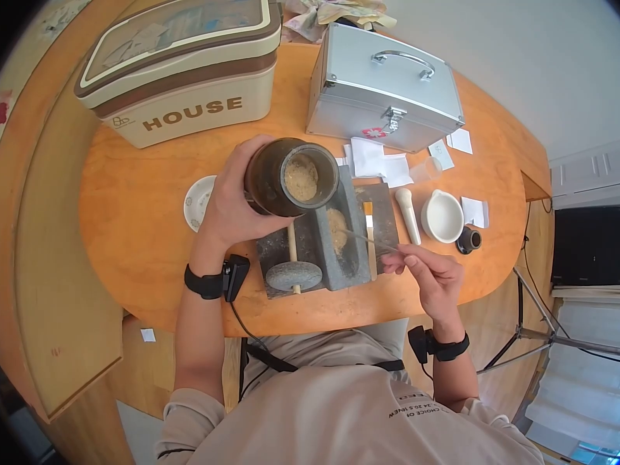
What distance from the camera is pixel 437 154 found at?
0.451m

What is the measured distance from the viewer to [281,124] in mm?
398

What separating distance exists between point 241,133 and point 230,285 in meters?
0.261

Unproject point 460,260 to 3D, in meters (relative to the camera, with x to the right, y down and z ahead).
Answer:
(0.323, 0.060, 0.437)

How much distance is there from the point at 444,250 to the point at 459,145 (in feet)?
0.893

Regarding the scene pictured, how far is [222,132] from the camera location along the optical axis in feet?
1.263

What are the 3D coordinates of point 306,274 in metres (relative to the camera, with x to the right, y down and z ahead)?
(-0.005, 0.051, 0.287)

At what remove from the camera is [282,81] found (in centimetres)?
40.2

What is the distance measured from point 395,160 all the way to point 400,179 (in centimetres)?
4.0

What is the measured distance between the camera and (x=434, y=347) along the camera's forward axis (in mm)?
307

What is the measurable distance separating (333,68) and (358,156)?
0.175 m

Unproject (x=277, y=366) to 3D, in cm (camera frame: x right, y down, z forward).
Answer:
(-6.6, 25.2, 39.7)

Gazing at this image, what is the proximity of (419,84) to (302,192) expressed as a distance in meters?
0.267

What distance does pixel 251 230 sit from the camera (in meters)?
0.270

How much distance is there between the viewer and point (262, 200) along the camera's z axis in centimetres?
23.9

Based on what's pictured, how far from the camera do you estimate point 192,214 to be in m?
0.353

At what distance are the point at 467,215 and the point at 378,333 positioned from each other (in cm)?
34.5

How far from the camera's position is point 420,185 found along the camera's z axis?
0.445m

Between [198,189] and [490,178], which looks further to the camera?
[490,178]
